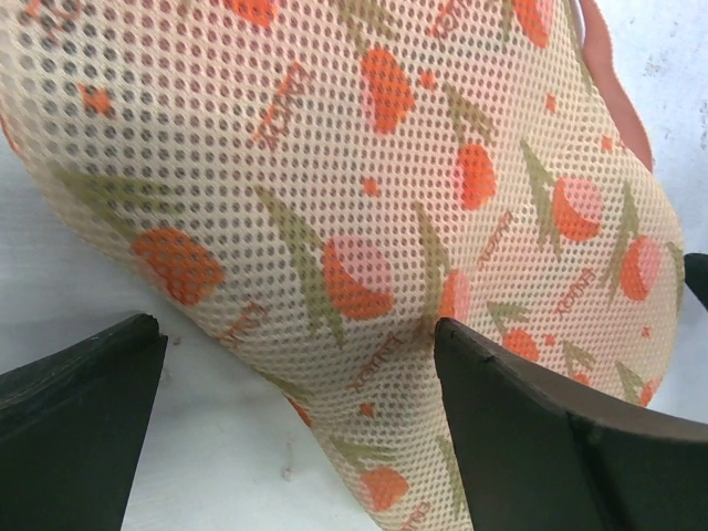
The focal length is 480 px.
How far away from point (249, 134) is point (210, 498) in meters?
0.138

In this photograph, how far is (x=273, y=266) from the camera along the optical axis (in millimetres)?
119

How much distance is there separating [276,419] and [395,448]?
4.8 cm

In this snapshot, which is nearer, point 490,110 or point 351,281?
point 351,281

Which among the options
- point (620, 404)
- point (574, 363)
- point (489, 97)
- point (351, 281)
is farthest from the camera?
point (574, 363)

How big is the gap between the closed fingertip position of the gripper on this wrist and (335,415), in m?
0.032

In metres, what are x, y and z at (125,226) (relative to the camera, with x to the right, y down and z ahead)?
(-0.049, -0.008, 0.099)

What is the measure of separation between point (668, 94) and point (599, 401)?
25.6 cm

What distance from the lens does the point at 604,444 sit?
6.4 cm

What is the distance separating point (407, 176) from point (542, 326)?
0.314 ft

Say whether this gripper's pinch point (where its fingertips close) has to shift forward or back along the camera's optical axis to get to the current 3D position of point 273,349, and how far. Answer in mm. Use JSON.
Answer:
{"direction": "back", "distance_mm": 21}

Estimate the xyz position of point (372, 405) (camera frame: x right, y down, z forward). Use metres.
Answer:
(0.006, 0.045, 0.154)

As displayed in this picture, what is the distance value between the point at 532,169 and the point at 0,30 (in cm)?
15.5

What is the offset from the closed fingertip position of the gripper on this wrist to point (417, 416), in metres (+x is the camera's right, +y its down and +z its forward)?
(0.040, 0.032, 0.016)

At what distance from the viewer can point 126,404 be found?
0.380ft

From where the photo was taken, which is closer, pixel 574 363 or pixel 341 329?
pixel 341 329

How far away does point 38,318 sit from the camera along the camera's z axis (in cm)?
13.1

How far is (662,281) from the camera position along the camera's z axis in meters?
0.218

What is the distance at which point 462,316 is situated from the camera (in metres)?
0.166

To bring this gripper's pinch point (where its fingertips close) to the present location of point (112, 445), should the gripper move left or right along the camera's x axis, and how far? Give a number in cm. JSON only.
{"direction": "left", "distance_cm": 3.9}

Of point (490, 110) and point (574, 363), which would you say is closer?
point (490, 110)

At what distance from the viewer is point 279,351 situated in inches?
5.06

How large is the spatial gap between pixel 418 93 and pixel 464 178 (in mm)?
31

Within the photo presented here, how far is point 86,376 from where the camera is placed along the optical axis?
96mm

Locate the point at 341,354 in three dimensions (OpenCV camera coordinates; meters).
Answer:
(-0.004, 0.026, 0.138)

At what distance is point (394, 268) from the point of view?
0.141 metres

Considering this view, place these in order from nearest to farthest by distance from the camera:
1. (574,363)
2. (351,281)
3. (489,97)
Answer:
(351,281) → (489,97) → (574,363)
